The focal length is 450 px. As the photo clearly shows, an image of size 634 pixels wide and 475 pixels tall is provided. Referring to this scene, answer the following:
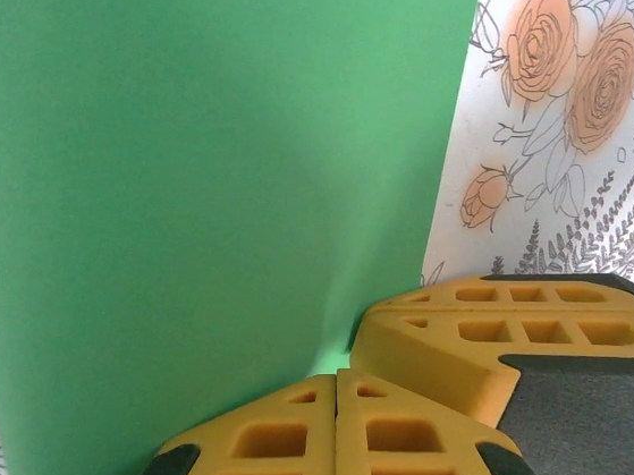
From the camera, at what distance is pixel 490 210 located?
124mm

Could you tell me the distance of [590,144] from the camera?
14.1cm

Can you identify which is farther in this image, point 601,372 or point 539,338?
point 539,338

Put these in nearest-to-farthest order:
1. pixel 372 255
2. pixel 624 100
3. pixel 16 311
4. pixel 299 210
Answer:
pixel 16 311 → pixel 299 210 → pixel 372 255 → pixel 624 100

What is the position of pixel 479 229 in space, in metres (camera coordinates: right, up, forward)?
(0.046, 0.002, 0.124)

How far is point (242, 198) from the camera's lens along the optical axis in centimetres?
7.0

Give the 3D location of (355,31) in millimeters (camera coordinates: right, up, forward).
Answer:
(7, 36, 77)

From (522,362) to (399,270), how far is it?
38 millimetres

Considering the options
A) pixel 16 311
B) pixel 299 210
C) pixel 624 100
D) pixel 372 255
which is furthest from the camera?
pixel 624 100

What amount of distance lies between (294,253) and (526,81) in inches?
3.01

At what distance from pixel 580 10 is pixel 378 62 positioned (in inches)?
2.70

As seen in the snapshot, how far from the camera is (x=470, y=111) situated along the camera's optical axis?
103mm

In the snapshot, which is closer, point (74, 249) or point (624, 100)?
point (74, 249)

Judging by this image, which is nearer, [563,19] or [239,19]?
[239,19]

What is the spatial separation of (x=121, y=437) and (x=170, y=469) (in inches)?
0.61

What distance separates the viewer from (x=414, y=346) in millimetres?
91

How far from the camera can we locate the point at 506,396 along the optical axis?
0.255 ft

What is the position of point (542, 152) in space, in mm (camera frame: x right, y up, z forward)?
(66, 25, 127)

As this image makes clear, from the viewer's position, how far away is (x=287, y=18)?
0.225 ft

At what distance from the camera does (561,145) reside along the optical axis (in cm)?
13.2

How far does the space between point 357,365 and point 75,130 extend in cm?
7.9

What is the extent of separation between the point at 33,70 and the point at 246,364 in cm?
5.8

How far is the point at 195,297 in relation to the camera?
0.232 feet
